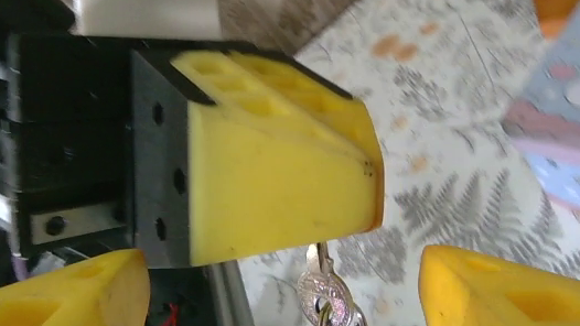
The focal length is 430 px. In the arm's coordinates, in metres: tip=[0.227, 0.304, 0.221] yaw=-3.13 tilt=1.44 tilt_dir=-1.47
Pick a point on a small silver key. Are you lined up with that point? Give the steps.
Small silver key: pixel (314, 290)
Where the gripper would land, going straight down: (284, 268)
Offset right in the picture ≈ 0.002 m
Offset up in the picture ≈ -0.001 m
Picture right, in the arm's axes = (cos(yaw), sin(yaw)) = (cos(-3.13), sin(-3.13)) = (-1.000, -0.012)
Picture up, in the arm's axes = (-sin(yaw), cos(yaw)) = (0.012, -1.000)
Move = offset right × picture right + offset up × picture up = 0.002 × (-1.000, -0.012) + (-0.001) × (0.012, -1.000) = (-0.002, 0.001) m
Goal = tip + move = (0.227, 0.304) + (-0.002, 0.001) = (0.225, 0.305) m
Distance to move = √((-0.002)² + 0.001²) = 0.002 m
Lined up (within 0.02 m)? 0.002 < 0.02, so yes
